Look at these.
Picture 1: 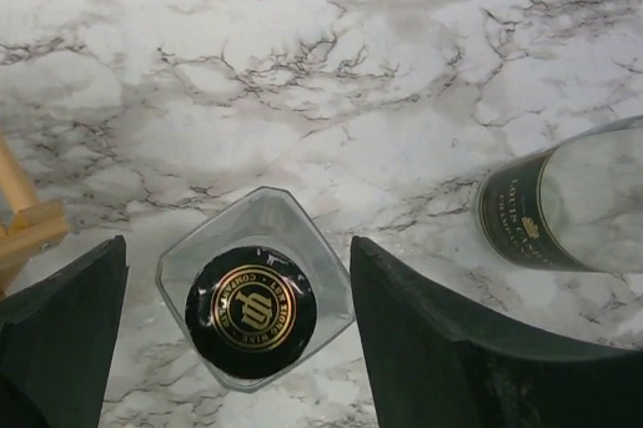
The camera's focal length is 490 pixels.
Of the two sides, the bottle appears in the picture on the right.
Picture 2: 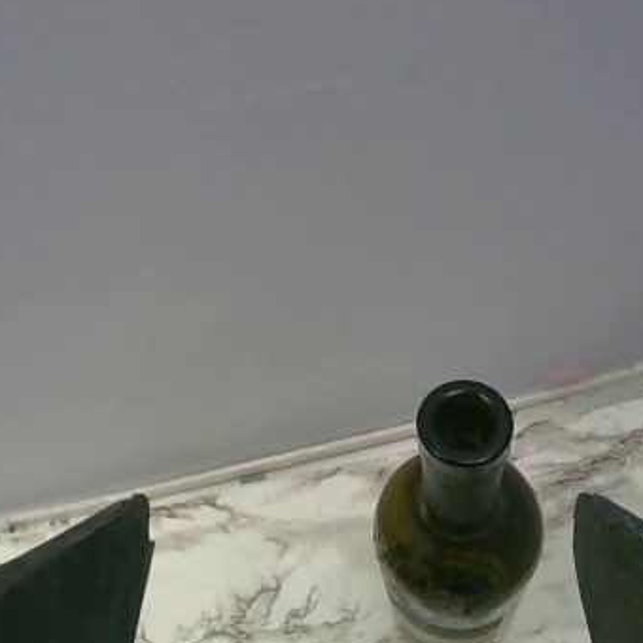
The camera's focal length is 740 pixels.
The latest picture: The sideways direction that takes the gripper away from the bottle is left.
